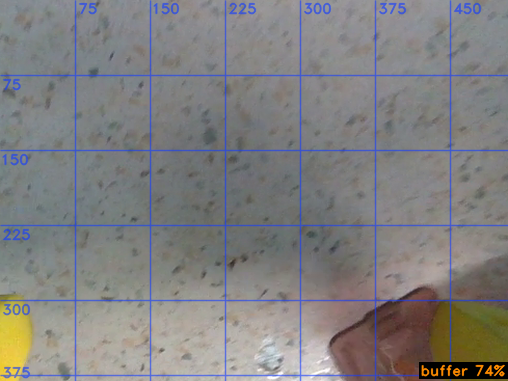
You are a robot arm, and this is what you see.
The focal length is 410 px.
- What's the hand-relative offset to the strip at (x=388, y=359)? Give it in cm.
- Right: 5.0 centimeters, down: 3.8 centimeters and forward: 1.9 centimeters.
